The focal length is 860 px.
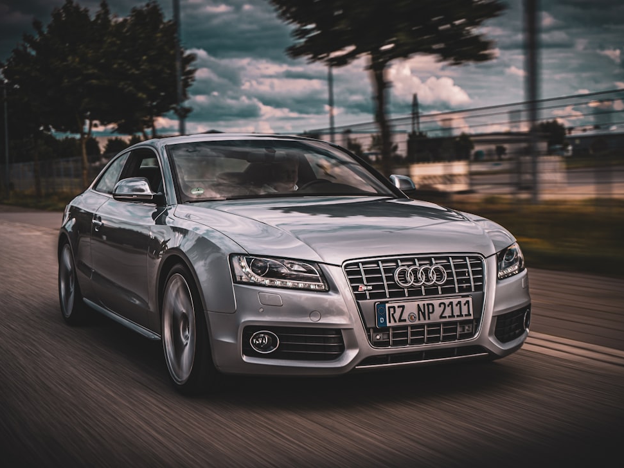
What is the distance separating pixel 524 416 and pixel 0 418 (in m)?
2.60

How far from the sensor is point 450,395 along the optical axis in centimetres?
460

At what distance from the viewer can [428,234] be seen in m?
4.62

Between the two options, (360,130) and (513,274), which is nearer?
(513,274)

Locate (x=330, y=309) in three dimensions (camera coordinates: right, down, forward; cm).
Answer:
(9, 37, 424)

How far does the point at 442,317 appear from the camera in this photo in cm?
438

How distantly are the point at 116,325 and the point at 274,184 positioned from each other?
218 cm

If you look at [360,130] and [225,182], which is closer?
[225,182]

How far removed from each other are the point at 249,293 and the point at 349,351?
582 mm

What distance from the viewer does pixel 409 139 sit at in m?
16.8

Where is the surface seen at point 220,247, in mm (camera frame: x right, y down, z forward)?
(-480, 72, 4479)

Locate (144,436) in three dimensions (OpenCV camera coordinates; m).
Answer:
(-0.77, 0.93, 3.96)

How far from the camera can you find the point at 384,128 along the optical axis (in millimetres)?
15535

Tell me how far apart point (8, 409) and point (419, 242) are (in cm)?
232

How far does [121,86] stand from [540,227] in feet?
65.7

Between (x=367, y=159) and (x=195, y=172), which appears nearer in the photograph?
(x=195, y=172)

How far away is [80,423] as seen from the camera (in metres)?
4.18

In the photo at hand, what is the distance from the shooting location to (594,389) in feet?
15.4

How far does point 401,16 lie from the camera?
11.3 m

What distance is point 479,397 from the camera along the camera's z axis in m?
4.56

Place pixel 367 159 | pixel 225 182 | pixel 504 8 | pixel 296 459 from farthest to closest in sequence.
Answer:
pixel 367 159 → pixel 504 8 → pixel 225 182 → pixel 296 459

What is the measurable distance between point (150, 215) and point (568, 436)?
296 cm

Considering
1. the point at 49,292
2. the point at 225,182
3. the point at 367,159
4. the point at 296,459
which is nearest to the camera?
the point at 296,459
